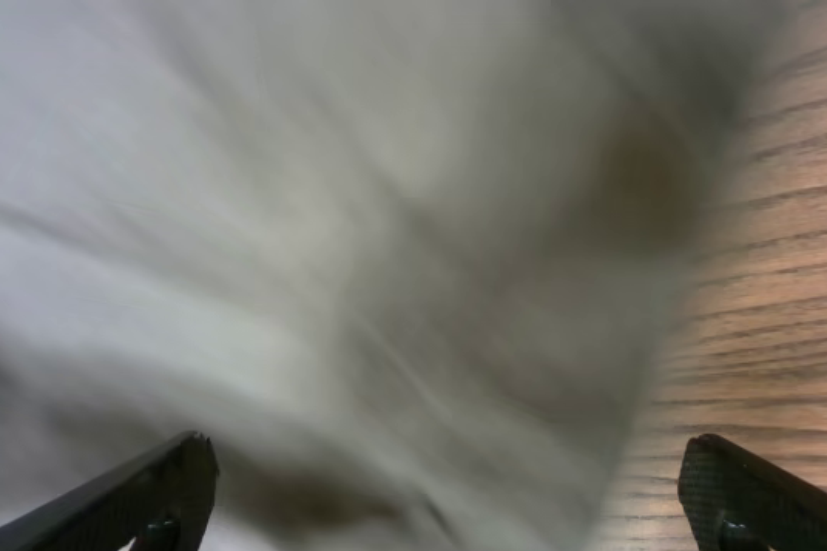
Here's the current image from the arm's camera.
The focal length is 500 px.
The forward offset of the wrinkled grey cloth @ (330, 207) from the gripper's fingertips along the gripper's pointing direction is 66 mm.
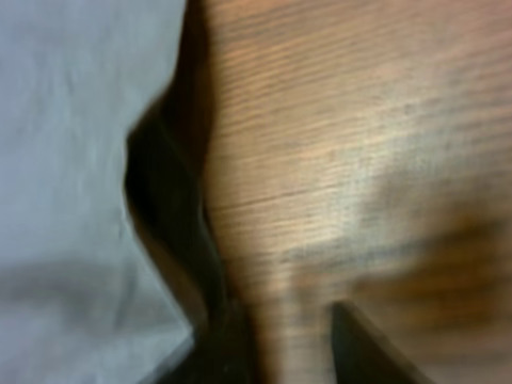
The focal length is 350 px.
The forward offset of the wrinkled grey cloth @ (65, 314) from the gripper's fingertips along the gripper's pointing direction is 46 mm.
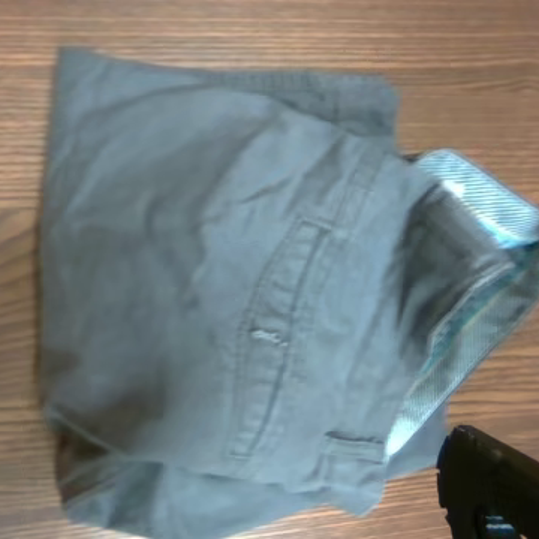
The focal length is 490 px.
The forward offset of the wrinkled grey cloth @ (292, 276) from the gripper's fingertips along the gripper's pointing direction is 155 mm.
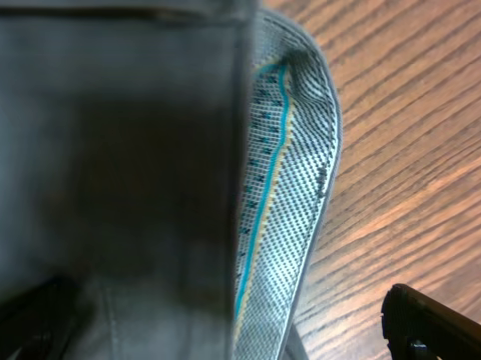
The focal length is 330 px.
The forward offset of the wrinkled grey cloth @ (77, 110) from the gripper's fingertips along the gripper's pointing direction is 69 mm.
